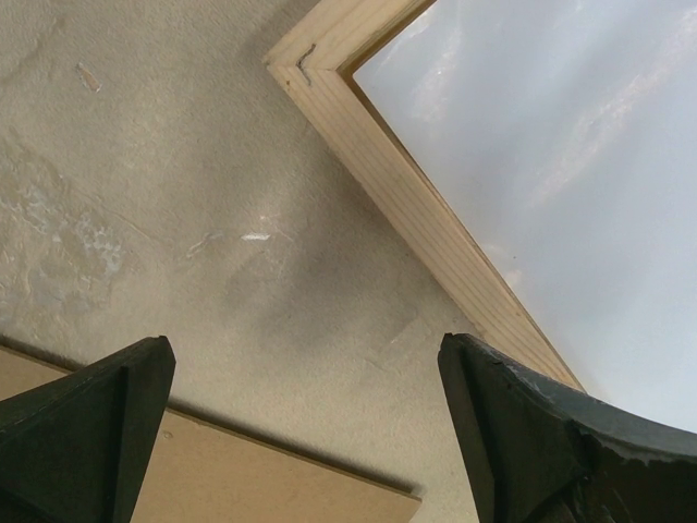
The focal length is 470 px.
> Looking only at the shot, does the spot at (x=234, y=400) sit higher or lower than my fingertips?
lower
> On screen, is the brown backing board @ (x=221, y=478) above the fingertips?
no
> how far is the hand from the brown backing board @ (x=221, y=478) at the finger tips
99 mm
